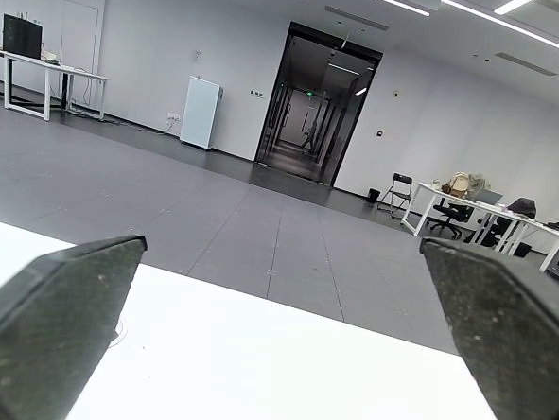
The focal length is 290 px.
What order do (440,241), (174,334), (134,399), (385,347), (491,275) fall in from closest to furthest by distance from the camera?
1. (491,275)
2. (440,241)
3. (134,399)
4. (174,334)
5. (385,347)

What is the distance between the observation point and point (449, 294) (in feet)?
0.259

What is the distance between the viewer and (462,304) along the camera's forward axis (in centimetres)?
7.3

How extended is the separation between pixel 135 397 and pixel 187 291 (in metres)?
0.161

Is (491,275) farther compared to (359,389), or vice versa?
(359,389)

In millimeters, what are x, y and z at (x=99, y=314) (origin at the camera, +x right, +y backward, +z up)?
(-46, -74, -27)

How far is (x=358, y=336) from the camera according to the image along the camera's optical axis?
414 millimetres

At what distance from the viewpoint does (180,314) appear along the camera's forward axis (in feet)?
1.154

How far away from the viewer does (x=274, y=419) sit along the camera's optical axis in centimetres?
25.9

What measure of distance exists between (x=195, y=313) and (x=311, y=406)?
6.86 inches

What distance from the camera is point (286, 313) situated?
0.412 meters

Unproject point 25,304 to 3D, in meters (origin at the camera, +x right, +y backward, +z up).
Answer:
(-0.045, -0.051, -0.017)

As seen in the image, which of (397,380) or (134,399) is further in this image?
(397,380)

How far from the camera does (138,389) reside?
0.821ft

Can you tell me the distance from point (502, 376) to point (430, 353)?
0.449 m

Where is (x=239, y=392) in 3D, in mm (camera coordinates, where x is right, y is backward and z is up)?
(-39, -276, -180)

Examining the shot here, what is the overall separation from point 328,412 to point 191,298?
0.709ft

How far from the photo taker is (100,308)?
74 millimetres

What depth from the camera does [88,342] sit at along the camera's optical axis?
0.069 metres

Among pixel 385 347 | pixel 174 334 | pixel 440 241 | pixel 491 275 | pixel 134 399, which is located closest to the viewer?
pixel 491 275

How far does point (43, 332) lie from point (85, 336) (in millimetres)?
15

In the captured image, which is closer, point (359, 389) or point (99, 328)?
point (99, 328)

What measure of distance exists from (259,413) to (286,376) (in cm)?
5.6
